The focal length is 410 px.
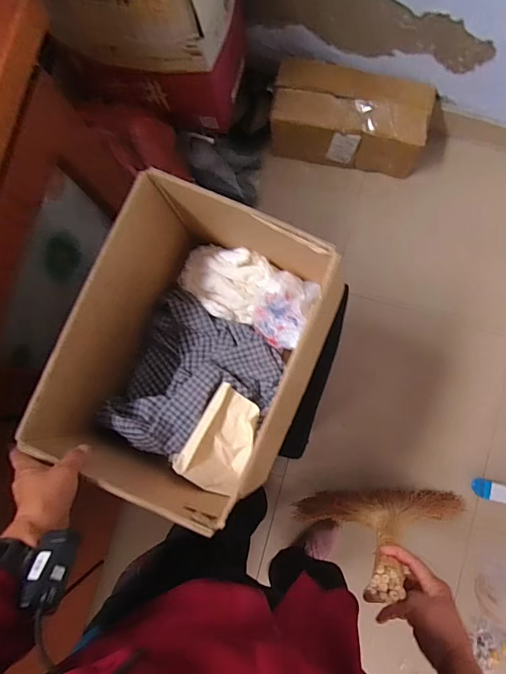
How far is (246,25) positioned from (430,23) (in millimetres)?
451

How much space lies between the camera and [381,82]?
3.888 ft

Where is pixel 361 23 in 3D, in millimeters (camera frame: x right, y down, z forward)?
(280, -762, 1062)

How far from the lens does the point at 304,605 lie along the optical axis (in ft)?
1.428

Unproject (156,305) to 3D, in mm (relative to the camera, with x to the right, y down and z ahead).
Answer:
(-152, -47, 740)

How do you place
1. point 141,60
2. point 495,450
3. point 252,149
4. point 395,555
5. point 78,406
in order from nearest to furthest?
point 395,555 < point 78,406 < point 141,60 < point 495,450 < point 252,149

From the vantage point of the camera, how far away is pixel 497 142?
119.4 centimetres

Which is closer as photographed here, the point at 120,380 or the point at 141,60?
the point at 120,380

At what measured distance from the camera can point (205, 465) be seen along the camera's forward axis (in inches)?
24.22

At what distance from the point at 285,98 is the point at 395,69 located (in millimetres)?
304

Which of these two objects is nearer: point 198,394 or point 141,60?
point 198,394

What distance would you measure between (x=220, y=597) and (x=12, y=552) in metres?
0.206

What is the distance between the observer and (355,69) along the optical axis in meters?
1.193

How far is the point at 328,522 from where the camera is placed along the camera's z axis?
3.683 ft

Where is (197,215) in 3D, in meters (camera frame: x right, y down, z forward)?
(-0.072, -0.172, 0.643)

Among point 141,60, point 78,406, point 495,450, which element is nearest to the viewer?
point 78,406

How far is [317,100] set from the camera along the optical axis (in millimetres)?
1164

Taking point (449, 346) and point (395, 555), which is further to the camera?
point (449, 346)

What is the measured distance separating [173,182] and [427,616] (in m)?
0.617

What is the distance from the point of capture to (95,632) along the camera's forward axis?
1.717 feet

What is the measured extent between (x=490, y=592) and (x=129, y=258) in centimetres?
90.2

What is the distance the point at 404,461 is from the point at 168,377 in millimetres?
804

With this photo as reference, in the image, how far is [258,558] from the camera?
3.656ft
